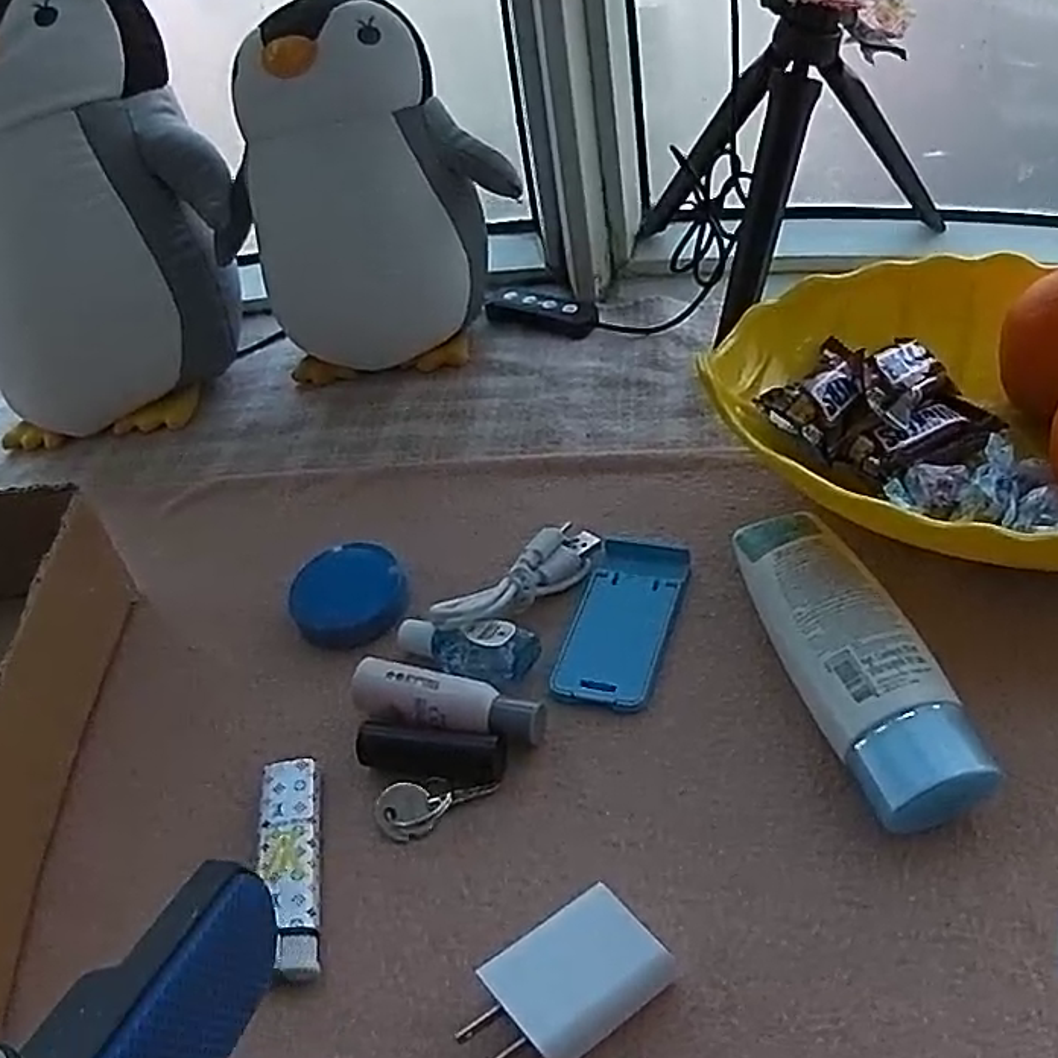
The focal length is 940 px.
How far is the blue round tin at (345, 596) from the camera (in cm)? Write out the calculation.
True span ≈ 5.2 cm
Edge pixels: (292, 624), (405, 567)
Span in the image = √((405 − 292)² + (624 − 567)²) = 127 px
Depth = focal length × true span / span in the image = 940 × 5.2 / 127 = 38.5 cm
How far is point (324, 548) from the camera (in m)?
0.401
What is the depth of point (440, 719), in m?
0.318
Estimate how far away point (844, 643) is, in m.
0.312
